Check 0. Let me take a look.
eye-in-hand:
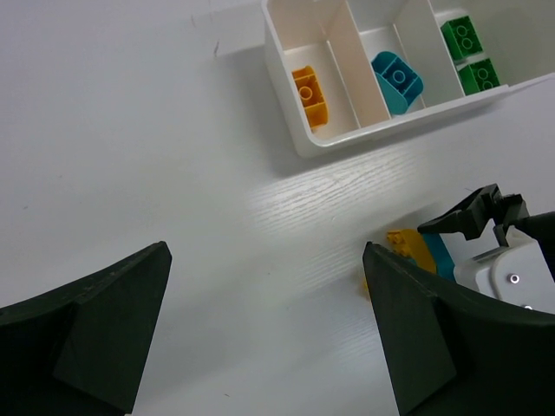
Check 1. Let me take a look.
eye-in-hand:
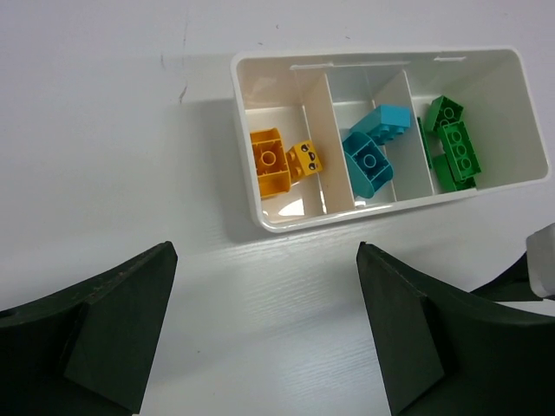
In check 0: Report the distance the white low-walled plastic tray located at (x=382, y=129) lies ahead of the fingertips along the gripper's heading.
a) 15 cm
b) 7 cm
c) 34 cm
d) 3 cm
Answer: a
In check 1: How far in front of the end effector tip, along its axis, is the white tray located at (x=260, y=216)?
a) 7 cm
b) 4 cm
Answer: a
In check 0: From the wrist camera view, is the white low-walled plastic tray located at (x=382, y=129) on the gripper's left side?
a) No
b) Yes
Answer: a
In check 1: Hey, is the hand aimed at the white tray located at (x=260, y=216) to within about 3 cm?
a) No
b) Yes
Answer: a
